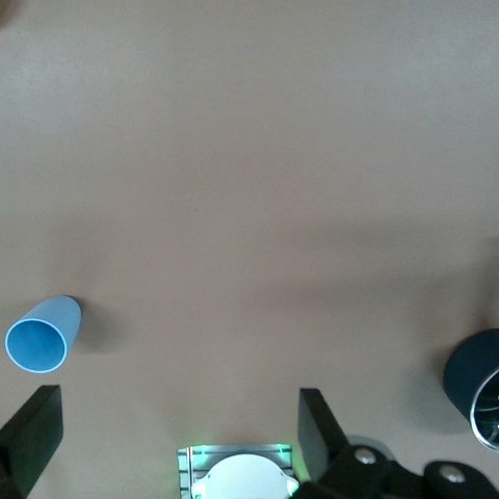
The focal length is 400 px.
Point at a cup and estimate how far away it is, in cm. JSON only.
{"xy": [40, 340], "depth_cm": 56.3}
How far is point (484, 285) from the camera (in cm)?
59.6
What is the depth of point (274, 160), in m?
0.54
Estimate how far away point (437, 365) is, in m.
0.64
